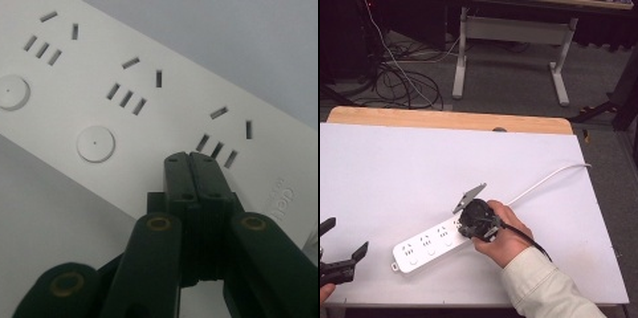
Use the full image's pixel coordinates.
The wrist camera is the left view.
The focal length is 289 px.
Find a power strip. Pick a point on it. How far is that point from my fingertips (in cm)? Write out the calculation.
Where the fingertips would meet: pixel (178, 175), depth ≈ 11.2 cm
Power strip: pixel (75, 85), depth ≈ 11.9 cm
Ahead = object depth - fingertip depth = 11.9 - 11.2 = 0.7 cm
Right of the fingertips ≈ -4.2 cm
Down from the fingertips ≈ -3.7 cm
Total distance = sqrt(ahead^2 + right^2 + down^2) = sqrt(0.7^2 + (-4.2)^2 + (-3.7)^2) = 5.6 cm
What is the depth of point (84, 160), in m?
0.113
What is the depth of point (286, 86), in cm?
15.1
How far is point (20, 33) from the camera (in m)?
0.123
